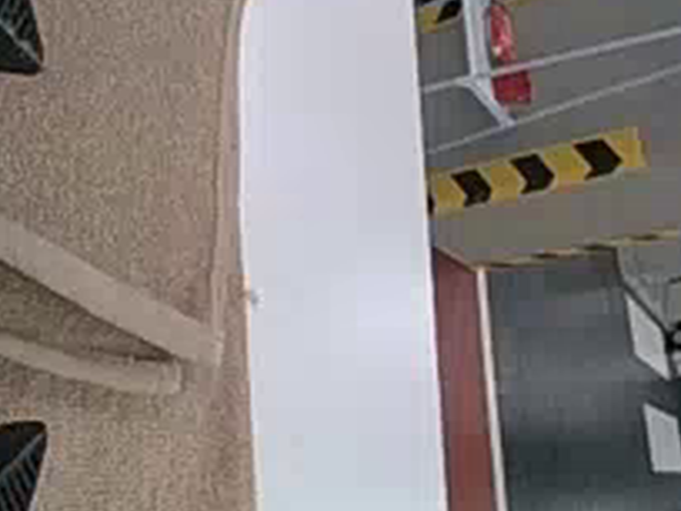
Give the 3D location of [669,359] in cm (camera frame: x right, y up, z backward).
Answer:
(355.2, -111.9, -789.2)

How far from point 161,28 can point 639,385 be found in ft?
20.806

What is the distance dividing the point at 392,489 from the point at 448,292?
8.026ft

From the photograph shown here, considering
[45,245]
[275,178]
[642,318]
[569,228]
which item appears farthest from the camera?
[642,318]

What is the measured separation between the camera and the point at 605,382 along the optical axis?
4.969m

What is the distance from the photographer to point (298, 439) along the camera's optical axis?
1.161 ft

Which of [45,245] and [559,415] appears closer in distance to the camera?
[45,245]

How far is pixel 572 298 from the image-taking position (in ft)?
14.892

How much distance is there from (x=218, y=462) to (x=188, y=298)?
0.066m

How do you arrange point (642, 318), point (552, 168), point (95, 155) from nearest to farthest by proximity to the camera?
point (95, 155) < point (552, 168) < point (642, 318)

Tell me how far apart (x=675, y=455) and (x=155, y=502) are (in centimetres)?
751.5

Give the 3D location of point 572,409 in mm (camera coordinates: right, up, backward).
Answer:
(1301, -863, -4103)

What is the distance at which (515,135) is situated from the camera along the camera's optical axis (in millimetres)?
2151

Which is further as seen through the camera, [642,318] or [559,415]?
[642,318]

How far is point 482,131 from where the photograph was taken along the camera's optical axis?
2182 millimetres

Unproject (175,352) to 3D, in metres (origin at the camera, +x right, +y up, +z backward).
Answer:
(-0.060, -0.035, -0.262)

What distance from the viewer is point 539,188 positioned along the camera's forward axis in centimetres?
215.9

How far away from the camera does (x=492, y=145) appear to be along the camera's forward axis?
2.185m

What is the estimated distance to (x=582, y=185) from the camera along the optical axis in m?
2.159

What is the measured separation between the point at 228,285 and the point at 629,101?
195.0 cm

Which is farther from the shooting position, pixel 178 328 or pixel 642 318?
pixel 642 318

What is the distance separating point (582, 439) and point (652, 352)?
318.1 cm

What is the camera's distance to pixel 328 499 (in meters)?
0.367
